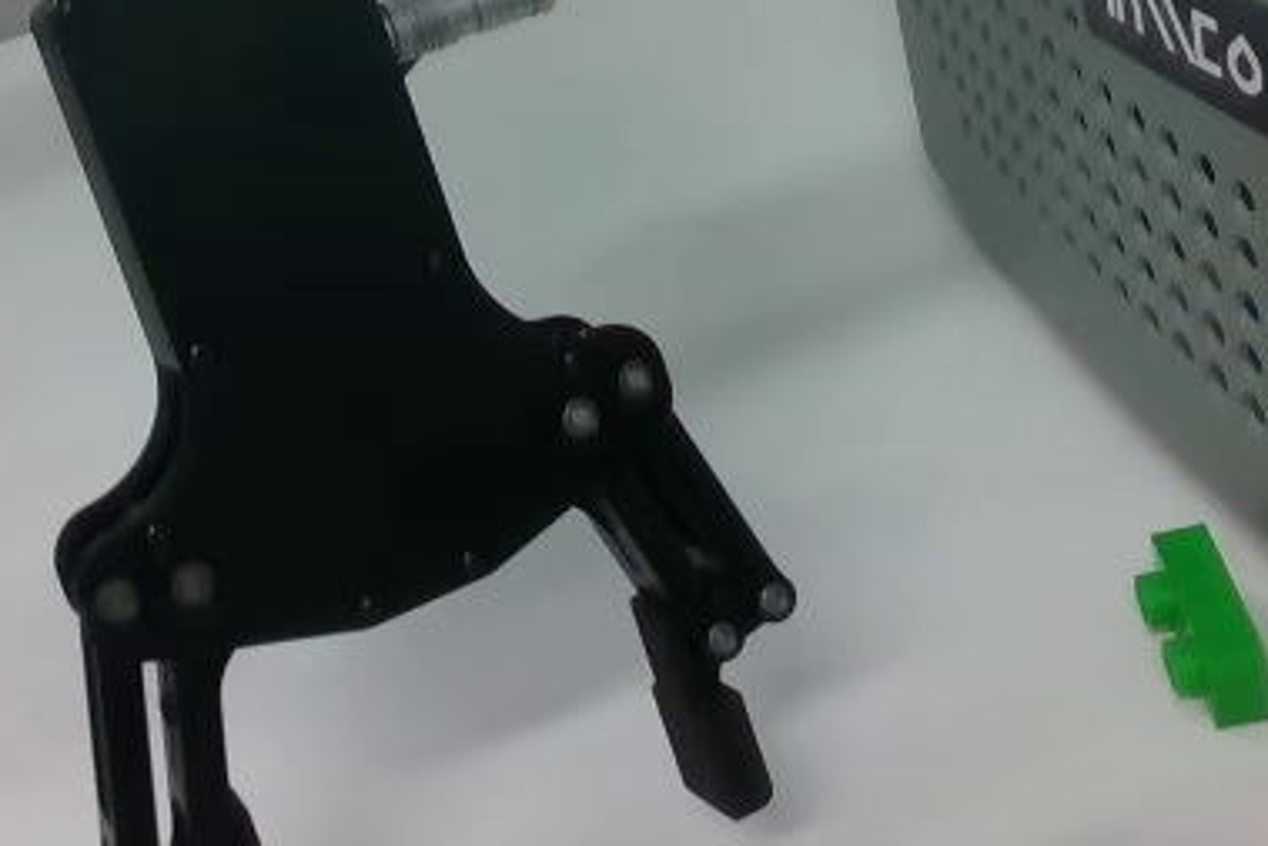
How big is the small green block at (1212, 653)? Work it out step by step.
Physical size ≈ 3.3 cm
Opposite edges: (1163, 533), (1241, 724)
Size in pixels = √((1241 − 1163)² + (724 − 533)²) = 206 px
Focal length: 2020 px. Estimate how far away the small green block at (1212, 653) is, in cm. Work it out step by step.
Depth = focal length × physical size / size in pixels = 2020 × 3.3 / 206 = 32.4 cm
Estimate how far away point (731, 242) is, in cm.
47.4
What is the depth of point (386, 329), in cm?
27.3
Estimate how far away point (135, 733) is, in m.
0.28
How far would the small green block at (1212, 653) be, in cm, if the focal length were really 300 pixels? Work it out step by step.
Depth = focal length × physical size / size in pixels = 300 × 3.3 / 206 = 4.8 cm
